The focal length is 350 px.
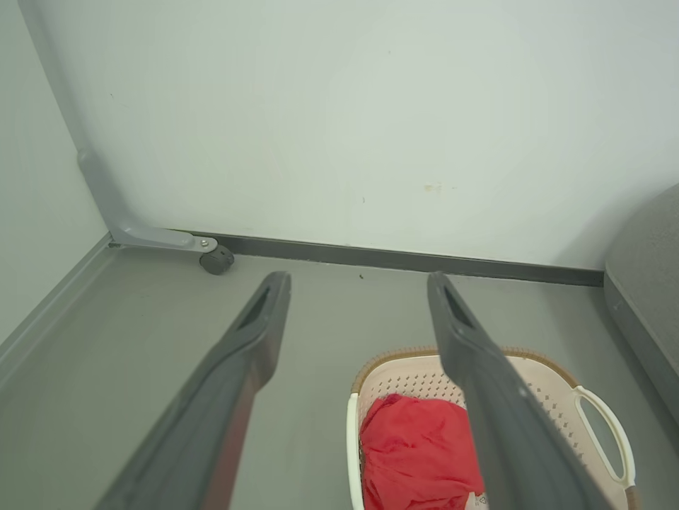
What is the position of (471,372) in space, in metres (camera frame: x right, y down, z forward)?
(0.033, 0.029, 0.082)

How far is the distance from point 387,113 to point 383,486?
54.1 cm

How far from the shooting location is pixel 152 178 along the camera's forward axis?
0.68 m

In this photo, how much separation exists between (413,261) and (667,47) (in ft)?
1.74

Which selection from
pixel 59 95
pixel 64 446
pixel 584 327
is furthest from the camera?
pixel 584 327

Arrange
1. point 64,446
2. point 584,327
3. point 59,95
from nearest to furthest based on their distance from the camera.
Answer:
point 64,446
point 59,95
point 584,327

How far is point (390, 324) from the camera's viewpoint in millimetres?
651

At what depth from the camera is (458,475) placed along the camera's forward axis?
1.322ft

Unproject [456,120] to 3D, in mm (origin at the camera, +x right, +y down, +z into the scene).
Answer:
(194, -221, 561)

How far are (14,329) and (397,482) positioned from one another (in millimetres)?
600

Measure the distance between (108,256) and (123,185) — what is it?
6.00 inches

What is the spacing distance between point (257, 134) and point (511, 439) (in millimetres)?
622

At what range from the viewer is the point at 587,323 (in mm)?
668

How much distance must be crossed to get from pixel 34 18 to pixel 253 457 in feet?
2.33

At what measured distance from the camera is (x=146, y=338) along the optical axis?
0.60 metres

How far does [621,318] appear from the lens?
0.60 meters

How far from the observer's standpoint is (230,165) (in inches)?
25.55

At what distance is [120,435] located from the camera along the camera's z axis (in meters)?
0.48

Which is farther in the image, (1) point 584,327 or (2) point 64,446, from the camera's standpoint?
(1) point 584,327

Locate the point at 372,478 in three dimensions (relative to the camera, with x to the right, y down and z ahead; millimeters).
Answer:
(41, 275, 401)

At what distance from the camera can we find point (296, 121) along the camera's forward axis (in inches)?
23.11

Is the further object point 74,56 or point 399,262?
point 399,262

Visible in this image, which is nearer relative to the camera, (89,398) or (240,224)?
(89,398)
